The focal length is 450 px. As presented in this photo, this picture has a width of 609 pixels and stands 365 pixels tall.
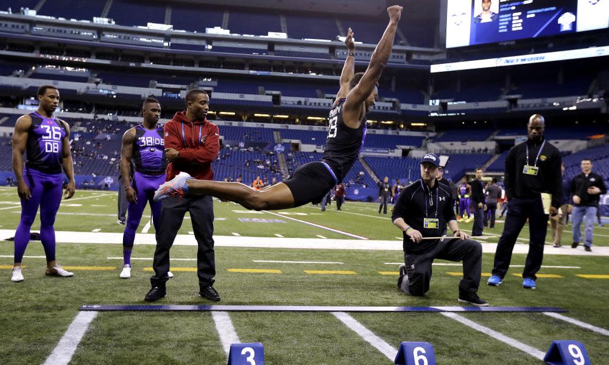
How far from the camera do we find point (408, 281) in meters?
5.17

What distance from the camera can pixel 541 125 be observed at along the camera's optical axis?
19.5ft

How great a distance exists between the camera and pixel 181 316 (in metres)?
3.96

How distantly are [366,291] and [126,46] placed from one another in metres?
60.1

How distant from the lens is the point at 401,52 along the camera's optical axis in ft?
201

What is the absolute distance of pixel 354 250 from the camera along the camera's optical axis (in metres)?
9.01

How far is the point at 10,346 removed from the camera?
3.04 m

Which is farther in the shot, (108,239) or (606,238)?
(606,238)

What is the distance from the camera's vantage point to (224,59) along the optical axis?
62250 mm

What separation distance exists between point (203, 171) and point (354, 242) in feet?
20.2

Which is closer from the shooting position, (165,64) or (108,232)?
(108,232)

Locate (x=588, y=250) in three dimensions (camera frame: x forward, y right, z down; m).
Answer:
(10.27, 6.51, 1.57)

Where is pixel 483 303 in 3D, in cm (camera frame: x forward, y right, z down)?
(475, 189, 129)

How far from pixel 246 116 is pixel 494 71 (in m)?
33.0

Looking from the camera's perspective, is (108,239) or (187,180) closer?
(187,180)

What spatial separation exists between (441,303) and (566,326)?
1179mm

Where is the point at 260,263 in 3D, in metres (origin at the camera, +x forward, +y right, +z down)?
(6.91, -0.68, 1.25)

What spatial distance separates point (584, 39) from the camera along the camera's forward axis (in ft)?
157

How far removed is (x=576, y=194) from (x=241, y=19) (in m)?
61.2

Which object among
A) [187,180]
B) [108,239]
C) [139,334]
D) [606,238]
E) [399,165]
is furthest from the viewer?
[399,165]

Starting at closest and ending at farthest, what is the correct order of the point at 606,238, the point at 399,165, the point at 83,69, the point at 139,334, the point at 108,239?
the point at 139,334 < the point at 108,239 < the point at 606,238 < the point at 399,165 < the point at 83,69

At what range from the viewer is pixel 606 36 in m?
46.9

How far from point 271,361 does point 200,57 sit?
6315 cm
